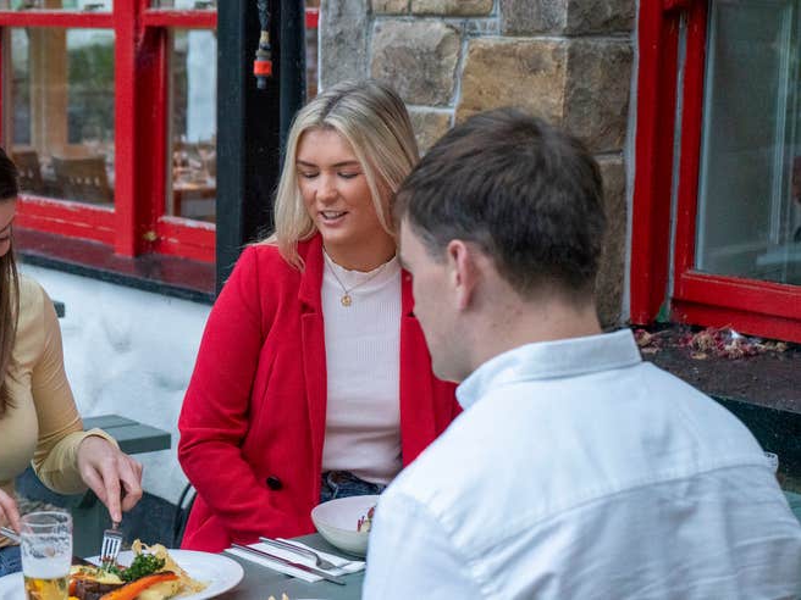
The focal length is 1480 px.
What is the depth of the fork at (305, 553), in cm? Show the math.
Edge pixels: (259, 537), (344, 566)
Physical size across the view ≈ 15.2 cm
Apparent size = √((344 − 259)² + (566 − 537)²) = 90 px
Distance from the camera = focal length × physical size / apparent size = 1480 × 15.2 / 90 = 250.0 cm
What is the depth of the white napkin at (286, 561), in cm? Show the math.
Edge pixels: (228, 548), (344, 584)
Physical size across the view ≈ 20.4 cm
Apparent size = √((344 − 228)² + (584 − 548)²) = 121 px
Distance from the camera = focal length × physical size / apparent size = 1480 × 20.4 / 121 = 249.5 cm
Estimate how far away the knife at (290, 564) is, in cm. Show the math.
Edge pixels: (232, 546), (346, 584)
Physical size across the view ≈ 20.0 cm
Apparent size = √((346 − 232)² + (584 − 546)²) = 120 px
Distance from the camera = focal length × physical size / apparent size = 1480 × 20.0 / 120 = 246.7 cm
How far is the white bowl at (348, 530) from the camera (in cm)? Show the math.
Edge pixels: (310, 516), (373, 516)
Physical size across the view ≈ 11.1 cm
Apparent size = 373 − 310 = 63 px
Distance from the camera = focal length × physical size / apparent size = 1480 × 11.1 / 63 = 260.8 cm
